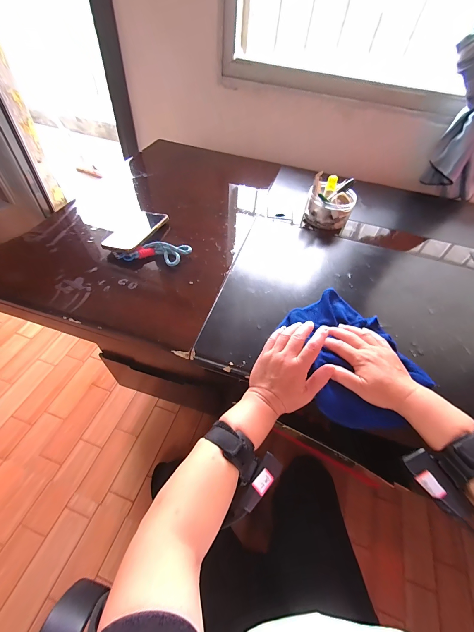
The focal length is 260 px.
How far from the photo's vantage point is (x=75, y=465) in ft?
3.082

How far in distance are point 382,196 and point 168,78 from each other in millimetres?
893

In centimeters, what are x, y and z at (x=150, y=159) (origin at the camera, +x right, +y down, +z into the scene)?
(-33.0, -60.0, 99.3)

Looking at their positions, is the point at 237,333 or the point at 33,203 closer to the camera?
the point at 237,333

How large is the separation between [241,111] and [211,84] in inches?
5.47

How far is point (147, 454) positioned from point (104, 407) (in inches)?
10.46

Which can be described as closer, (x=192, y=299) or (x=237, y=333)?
(x=237, y=333)

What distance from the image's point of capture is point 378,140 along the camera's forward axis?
2.901 ft

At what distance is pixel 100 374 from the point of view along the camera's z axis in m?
1.154

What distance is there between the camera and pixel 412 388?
13.76 inches

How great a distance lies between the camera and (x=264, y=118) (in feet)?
3.101

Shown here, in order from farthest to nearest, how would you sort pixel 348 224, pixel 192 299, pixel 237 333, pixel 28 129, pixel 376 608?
pixel 28 129, pixel 376 608, pixel 348 224, pixel 192 299, pixel 237 333

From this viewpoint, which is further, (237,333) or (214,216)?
(214,216)

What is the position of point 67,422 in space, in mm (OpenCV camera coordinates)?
(-672, 424, 1030)

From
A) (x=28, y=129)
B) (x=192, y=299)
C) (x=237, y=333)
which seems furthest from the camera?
(x=28, y=129)

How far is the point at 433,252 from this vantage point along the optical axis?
0.692m

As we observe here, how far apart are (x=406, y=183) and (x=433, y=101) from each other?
0.233m

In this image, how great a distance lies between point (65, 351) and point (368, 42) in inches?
65.95

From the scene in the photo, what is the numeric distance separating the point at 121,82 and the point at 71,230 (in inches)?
33.22

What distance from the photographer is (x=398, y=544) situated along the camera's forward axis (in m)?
0.880

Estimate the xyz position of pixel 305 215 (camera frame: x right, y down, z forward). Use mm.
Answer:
(184, -270, 699)

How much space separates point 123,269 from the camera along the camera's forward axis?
1.760ft

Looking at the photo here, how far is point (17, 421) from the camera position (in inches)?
39.73
